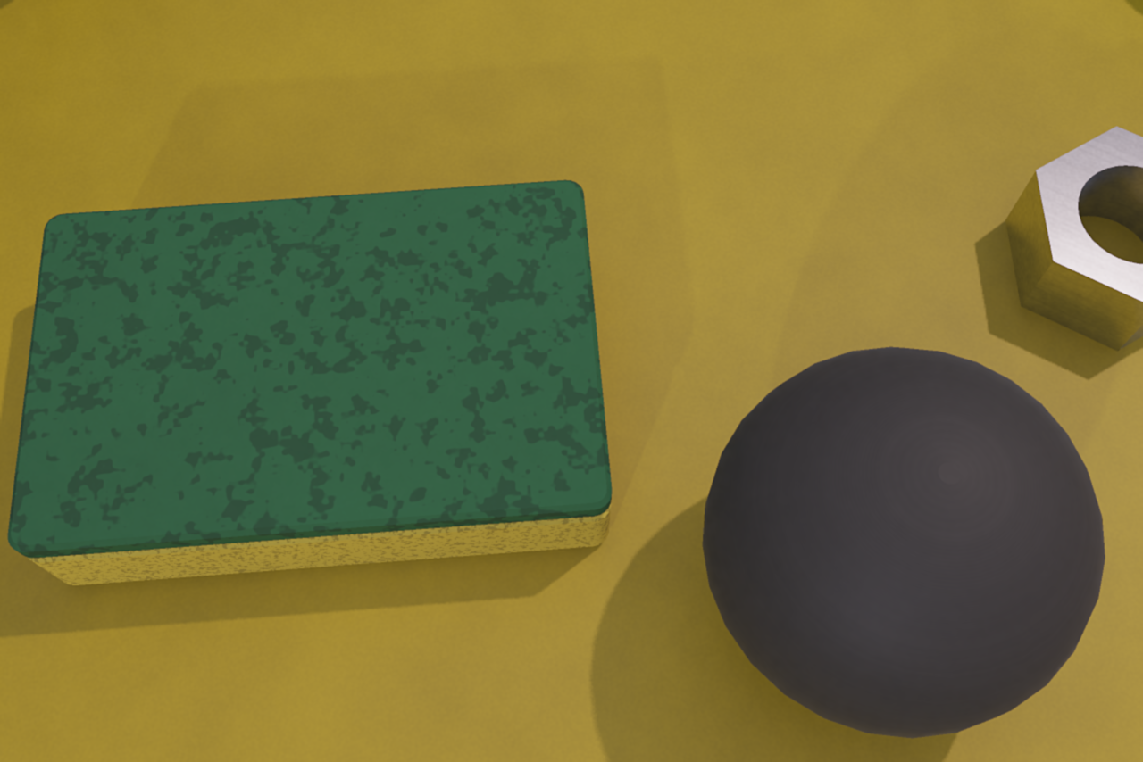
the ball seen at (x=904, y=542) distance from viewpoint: 7.0 in
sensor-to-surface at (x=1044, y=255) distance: 9.9 in
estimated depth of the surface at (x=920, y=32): 11.7 in
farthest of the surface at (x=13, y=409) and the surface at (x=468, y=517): The surface at (x=13, y=409)
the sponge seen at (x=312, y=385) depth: 9.0 in
